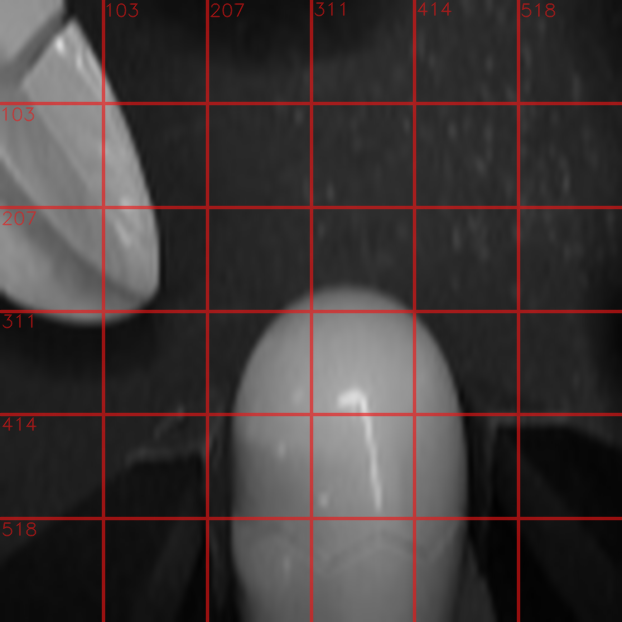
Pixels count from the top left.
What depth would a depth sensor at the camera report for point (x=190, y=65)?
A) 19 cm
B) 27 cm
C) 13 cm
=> A
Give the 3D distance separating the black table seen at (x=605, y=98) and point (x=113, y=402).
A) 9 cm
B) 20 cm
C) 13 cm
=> C
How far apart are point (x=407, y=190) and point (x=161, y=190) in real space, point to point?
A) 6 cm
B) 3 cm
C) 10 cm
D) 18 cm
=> A
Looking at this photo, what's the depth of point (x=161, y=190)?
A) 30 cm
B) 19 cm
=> B
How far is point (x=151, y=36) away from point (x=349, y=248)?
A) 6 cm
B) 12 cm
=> A
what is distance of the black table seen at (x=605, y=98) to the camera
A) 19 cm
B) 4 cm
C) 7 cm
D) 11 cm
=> A
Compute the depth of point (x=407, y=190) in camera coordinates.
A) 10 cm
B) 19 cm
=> B
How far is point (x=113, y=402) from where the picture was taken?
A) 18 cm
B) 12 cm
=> A
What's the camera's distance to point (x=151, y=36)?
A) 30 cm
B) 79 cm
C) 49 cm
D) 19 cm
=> D
